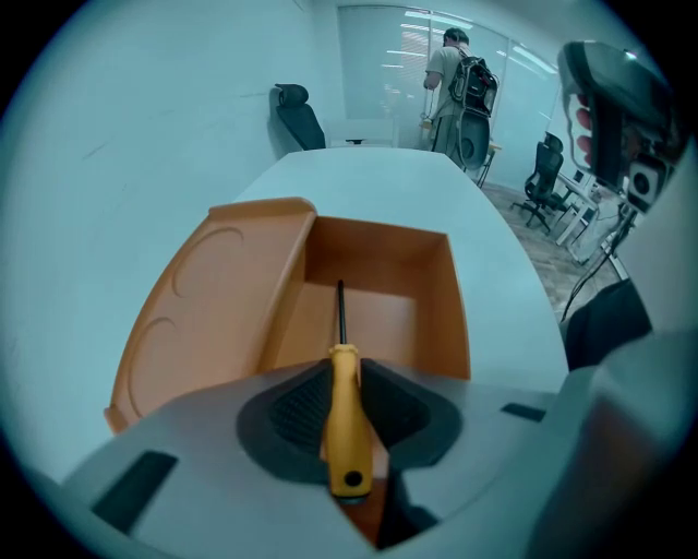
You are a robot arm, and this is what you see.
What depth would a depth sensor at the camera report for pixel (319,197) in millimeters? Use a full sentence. In this image, the depth of pixel (319,197) is roughly 301 millimeters.
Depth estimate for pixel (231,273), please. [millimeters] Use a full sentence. From the viewpoint of this photo, pixel (231,273) is 116 millimeters away.
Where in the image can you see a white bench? (383,181)
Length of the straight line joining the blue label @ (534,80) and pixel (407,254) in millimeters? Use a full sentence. The camera can't see the blue label from here.
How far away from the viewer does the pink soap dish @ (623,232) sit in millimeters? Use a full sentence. This image doesn't seem to have a pink soap dish in it.
